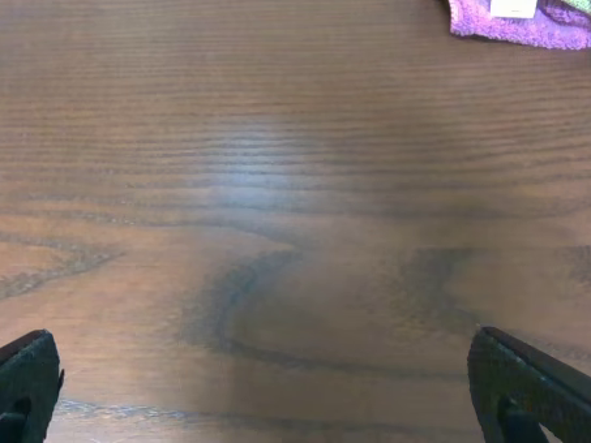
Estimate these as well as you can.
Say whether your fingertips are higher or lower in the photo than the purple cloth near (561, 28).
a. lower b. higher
a
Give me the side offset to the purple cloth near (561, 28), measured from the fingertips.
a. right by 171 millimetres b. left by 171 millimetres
a
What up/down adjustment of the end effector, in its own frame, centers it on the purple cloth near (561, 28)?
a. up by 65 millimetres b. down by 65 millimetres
a
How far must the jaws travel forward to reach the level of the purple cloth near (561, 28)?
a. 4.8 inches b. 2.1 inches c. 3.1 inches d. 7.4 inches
d
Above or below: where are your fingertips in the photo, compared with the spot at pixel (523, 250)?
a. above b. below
b
